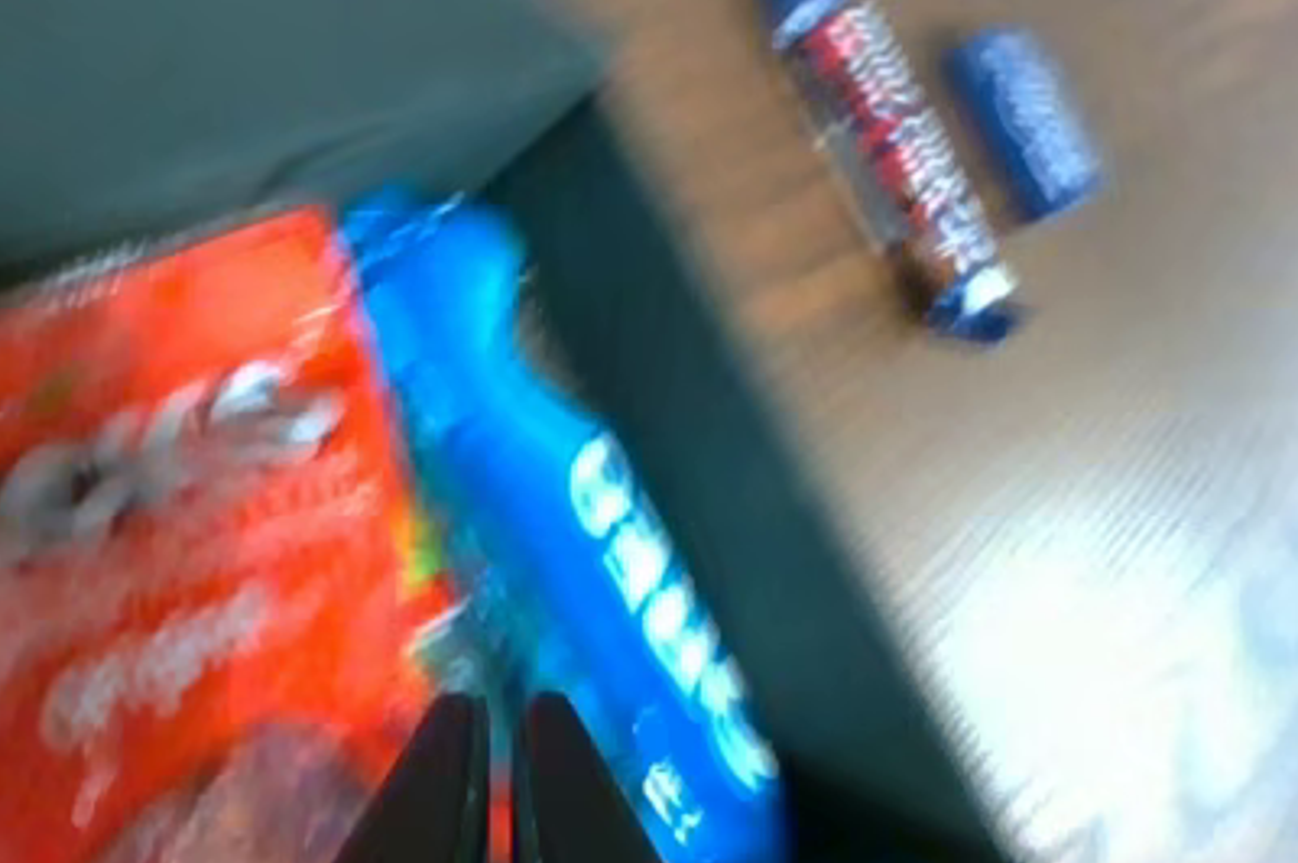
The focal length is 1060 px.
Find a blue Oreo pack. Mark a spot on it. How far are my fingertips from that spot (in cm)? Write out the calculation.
Where the fingertips would meet: pixel (486, 748), depth ≈ 9.5 cm
Blue Oreo pack: pixel (1001, 69), depth ≈ 41.1 cm
Forward = object depth − fingertip depth = 41.1 − 9.5 = 31.6 cm
Right of the fingertips ≈ 19.9 cm
Down from the fingertips ≈ -15.4 cm
Total distance = √(forward² + right² + down²) = √(31.6² + 19.9² + (-15.4)²) = 40.4 cm
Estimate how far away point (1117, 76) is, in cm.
50.8
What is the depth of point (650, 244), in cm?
21.5
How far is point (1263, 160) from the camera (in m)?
0.57
